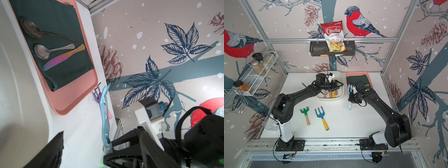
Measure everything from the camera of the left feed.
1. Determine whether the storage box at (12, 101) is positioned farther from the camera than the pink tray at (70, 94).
nope
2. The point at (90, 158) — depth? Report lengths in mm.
about 357 mm
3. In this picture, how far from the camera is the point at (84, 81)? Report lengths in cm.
about 38.1 cm
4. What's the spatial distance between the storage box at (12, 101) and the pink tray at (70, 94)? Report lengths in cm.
about 15.6 cm
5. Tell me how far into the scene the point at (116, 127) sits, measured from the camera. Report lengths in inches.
about 25.8 in
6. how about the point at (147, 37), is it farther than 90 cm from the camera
nope
